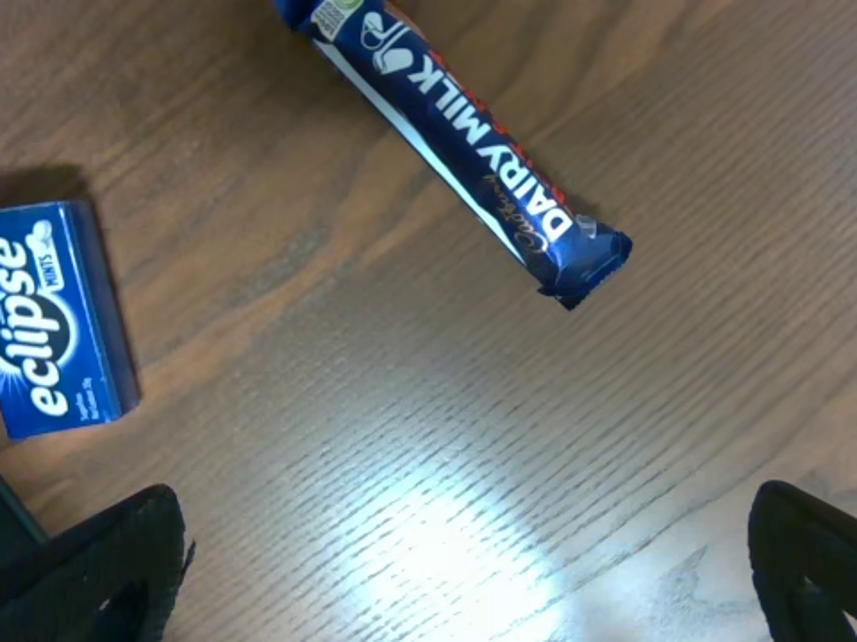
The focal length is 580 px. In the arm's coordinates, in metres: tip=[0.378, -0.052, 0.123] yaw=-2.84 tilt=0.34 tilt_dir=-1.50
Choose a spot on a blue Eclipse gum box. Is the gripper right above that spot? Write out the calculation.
Blue Eclipse gum box: pixel (27, 248)
Spot straight below the gripper: (431, 373)
Gap right in the picture ≈ -0.135 m
Gap up in the picture ≈ 0.047 m
Picture right, in the arm's axes = (cos(yaw), sin(yaw)) = (cos(-2.84), sin(-2.84)) = (-0.955, -0.297)
Picture up, in the arm's axes = (-sin(yaw), cos(yaw)) = (0.297, -0.955)
Move = gap right * picture right + gap up * picture up = -0.135 * (-0.955, -0.297) + 0.047 * (0.297, -0.955) = (0.143, -0.005) m
New position = tip + move = (0.378, -0.052) + (0.143, -0.005) = (0.521, -0.057) m
Distance to move = sqrt(0.143^2 + (-0.005)^2) = 0.143 m
Lined up (within 0.02 m)? 0.143 >= 0.02, so no
